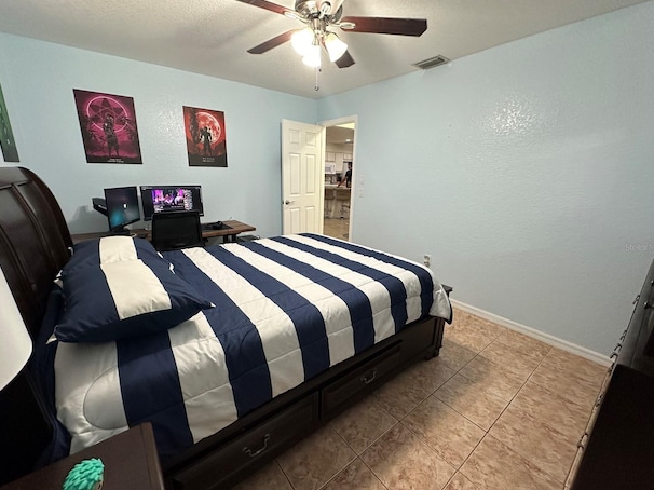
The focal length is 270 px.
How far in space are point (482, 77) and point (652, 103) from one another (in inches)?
45.7

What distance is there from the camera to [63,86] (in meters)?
2.51

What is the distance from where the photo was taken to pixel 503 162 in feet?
8.22

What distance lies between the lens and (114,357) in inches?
37.0

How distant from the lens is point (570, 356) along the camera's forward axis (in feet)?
7.30

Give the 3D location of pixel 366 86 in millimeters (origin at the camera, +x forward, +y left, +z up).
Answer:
(3505, -497, 2005)

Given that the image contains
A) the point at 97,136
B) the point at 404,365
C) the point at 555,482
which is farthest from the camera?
the point at 97,136

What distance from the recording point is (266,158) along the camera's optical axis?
393cm

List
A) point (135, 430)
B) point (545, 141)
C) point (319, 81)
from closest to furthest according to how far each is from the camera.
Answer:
point (135, 430)
point (545, 141)
point (319, 81)

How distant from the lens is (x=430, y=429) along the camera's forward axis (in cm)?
155

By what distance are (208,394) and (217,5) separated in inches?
93.1

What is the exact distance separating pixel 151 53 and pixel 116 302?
9.20 ft

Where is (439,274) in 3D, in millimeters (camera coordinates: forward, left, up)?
(3107, -1266, -336)

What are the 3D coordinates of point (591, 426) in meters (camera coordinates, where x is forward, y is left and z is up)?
(0.74, -0.71, -0.49)

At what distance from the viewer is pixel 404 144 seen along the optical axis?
127 inches

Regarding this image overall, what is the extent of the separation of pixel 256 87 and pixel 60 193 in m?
2.51

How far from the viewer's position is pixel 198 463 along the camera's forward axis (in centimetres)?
103

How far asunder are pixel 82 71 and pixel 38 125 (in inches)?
25.7

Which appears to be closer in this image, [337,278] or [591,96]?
[337,278]

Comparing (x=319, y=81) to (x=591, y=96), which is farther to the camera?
(x=319, y=81)

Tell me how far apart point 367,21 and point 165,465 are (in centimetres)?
233

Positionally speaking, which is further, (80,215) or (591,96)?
(80,215)

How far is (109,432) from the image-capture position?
33.0 inches
